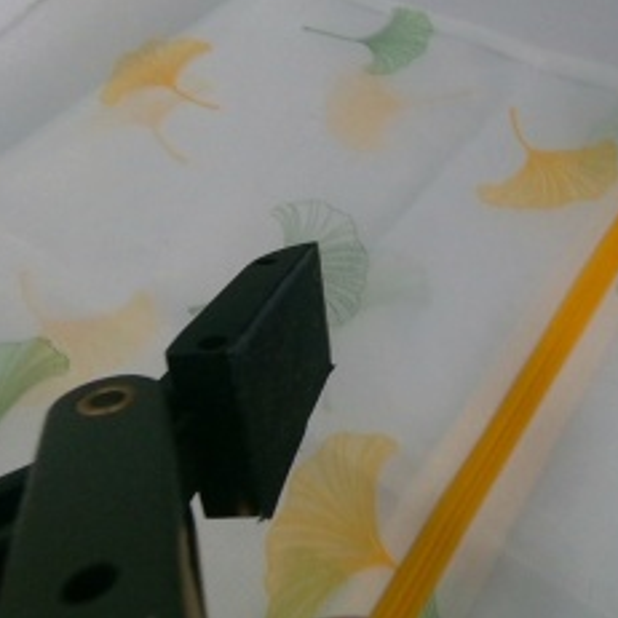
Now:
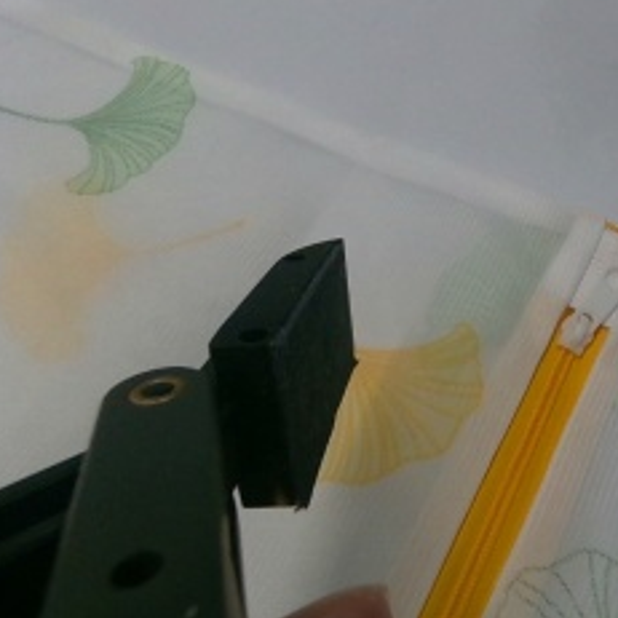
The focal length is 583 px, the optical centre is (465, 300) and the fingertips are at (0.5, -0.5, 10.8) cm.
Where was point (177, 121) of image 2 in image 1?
[423, 41]
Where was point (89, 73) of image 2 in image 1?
[365, 16]
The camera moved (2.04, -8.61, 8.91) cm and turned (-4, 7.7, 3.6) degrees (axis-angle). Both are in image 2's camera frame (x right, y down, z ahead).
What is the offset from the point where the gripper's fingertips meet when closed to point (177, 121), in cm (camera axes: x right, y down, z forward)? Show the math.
Match in image 1: (423, 41)
Lens distortion: small
With the camera's turn undone = (423, 41) rotated by (4, -7.7, -3.6) degrees = (321, -10)
Parallax in x = 321 - 177 = 144 px
Pixels from centre = 321 - 465 = -144 px
Depth = (focal length * move right - pixels from centre * move ahead) / parallax = (583 * 2.04 - (-144) * 8.91) / 144 = (1189.32 - (-1283.04)) / 144 = 2472.36 / 144 = 17.2 cm
Right of the camera = (x - centre x) * depth / focal length = (177 - 465) * 17.2 / 583 = -8.5 cm
Down from the camera = (y - centre y) * depth / focal length = (121 - 300) * 17.2 / 583 = -5.3 cm
Offset = (right, down, depth) - fingertips = (-8.5, -5.3, 17.2) - (0.5, -0.5, 10.8) = (-9.0, -4.8, 6.4) cm
Between the fingers? no
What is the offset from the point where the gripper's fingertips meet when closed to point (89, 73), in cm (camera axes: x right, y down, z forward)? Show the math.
Match in image 1: (365, 16)
Lens distortion: small
With the camera's turn undone = (365, 16) rotated by (4, -7.7, -3.6) degrees = (256, -38)
Parallax in x = 256 - 89 = 167 px
Pixels from centre = 256 - 465 = -209 px
Depth = (focal length * move right - pixels from centre * move ahead) / parallax = (583 * 2.04 - (-209) * 8.91) / 167 = (1189.32 - (-1862.19)) / 167 = 3051.51 / 167 = 18.3 cm
Right of the camera ≈ -12.0 cm
Down from the camera ≈ -7.2 cm
Offset = (right, down, depth) - fingertips = (-12.0, -7.2, 18.3) - (0.5, -0.5, 10.8) = (-12.5, -6.7, 7.5) cm
Between the fingers? no
